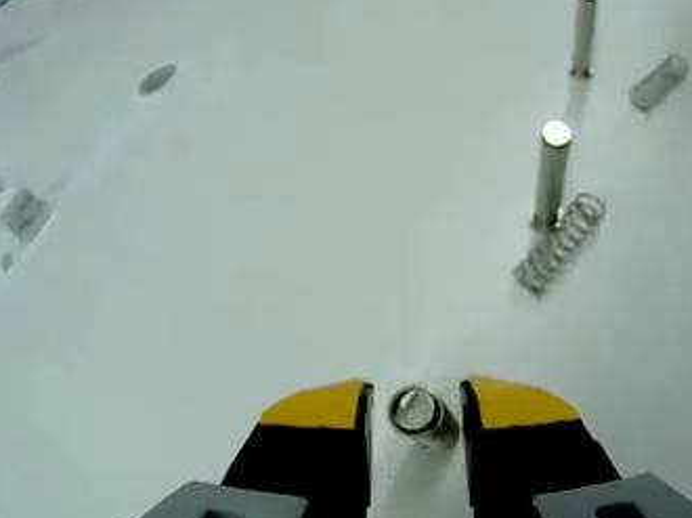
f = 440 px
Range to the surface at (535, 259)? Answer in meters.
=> Approximately 0.183 m.
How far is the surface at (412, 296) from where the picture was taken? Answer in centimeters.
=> Approximately 19.4 cm.
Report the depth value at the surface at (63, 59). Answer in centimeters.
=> Approximately 49.0 cm.
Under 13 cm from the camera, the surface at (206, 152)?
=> Nope.
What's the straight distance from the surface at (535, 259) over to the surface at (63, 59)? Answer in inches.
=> Approximately 25.0 in.
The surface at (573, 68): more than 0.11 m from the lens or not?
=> Yep.
